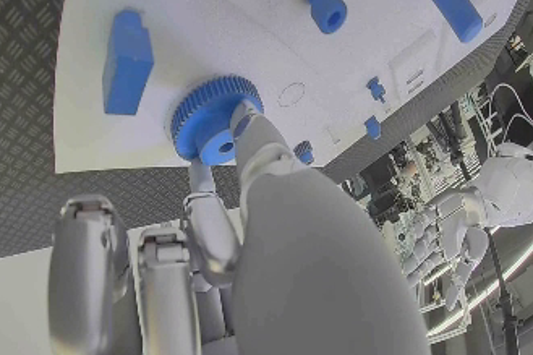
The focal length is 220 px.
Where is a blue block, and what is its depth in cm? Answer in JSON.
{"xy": [128, 62], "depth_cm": 5.4}
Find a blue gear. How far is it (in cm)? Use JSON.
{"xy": [201, 122], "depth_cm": 11.6}
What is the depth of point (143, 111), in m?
0.104
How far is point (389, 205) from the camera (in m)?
1.822
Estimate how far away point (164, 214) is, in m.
0.252
